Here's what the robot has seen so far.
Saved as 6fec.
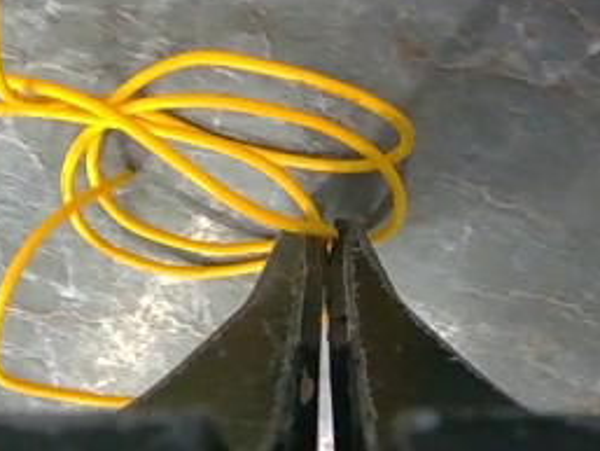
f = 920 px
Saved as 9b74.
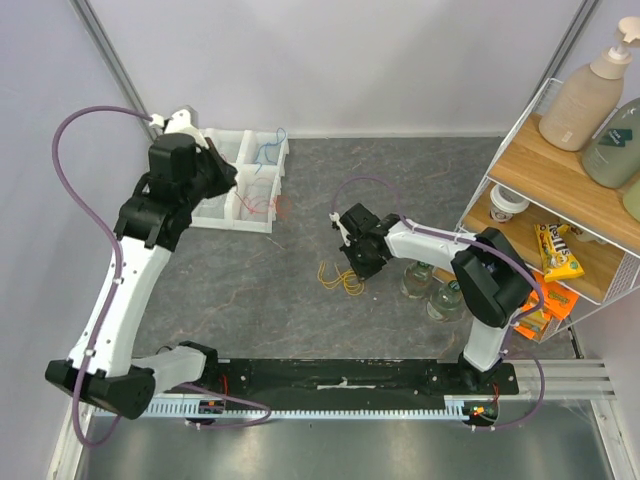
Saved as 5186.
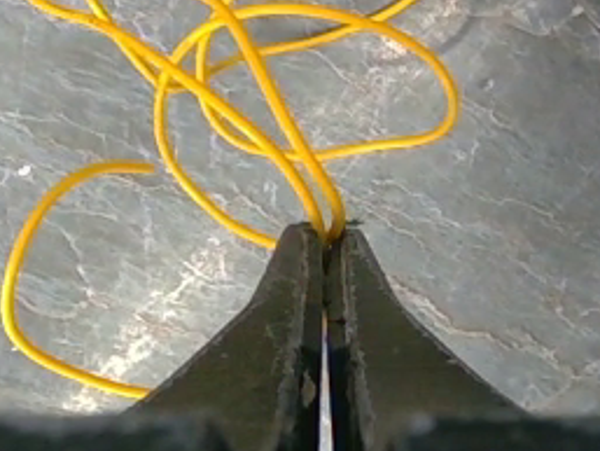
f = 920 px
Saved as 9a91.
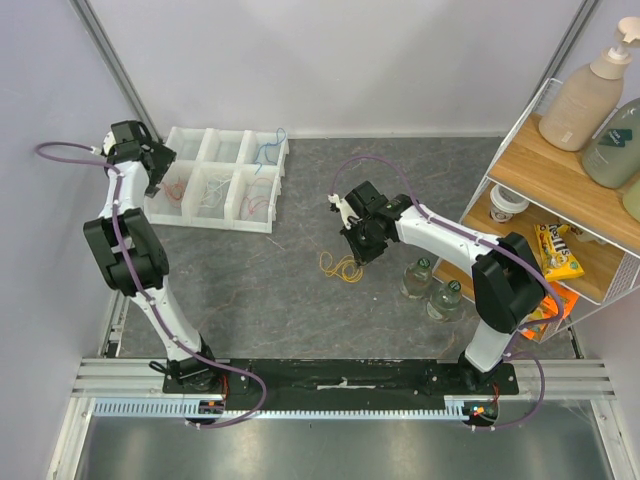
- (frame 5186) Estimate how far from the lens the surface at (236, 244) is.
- Its depth is about 24 centimetres.
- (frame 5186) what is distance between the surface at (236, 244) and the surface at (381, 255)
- Roughly 4 centimetres.
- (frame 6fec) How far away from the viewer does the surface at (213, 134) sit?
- Estimated at 15 centimetres.
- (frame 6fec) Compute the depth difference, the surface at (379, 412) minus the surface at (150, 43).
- Approximately -6 centimetres.
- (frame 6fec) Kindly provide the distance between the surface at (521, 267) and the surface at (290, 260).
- approx 5 centimetres
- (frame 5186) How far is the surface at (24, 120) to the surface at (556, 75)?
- I'd say 13 centimetres.
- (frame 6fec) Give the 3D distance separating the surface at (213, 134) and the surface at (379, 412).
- Approximately 8 centimetres.
